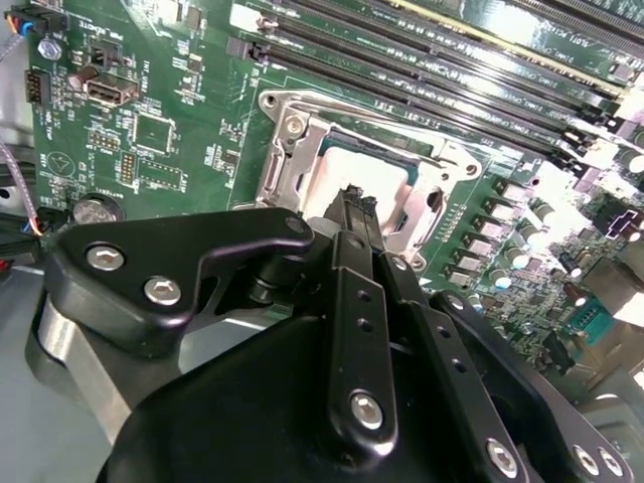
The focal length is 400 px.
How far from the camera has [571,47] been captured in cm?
15.2

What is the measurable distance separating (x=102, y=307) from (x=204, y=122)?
12.2cm

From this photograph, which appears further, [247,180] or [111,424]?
[247,180]

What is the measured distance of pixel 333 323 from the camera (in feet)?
0.265

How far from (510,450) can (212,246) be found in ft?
0.229

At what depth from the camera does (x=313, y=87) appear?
0.161 metres

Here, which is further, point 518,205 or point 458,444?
point 518,205

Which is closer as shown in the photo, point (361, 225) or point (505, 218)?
point (361, 225)

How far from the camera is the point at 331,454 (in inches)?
2.40

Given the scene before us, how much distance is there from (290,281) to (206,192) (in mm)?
97

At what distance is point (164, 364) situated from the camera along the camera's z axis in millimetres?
72

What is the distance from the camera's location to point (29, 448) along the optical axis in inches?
5.62

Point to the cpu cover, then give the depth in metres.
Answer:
(293, 151), 0.170 metres

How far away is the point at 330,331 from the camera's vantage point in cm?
7.9

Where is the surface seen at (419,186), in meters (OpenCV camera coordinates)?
(0.042, -0.023, 0.171)

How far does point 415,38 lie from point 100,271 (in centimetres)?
13.6

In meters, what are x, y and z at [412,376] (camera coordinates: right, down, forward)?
(0.020, 0.030, 0.085)

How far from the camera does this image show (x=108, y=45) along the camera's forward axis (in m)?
0.155
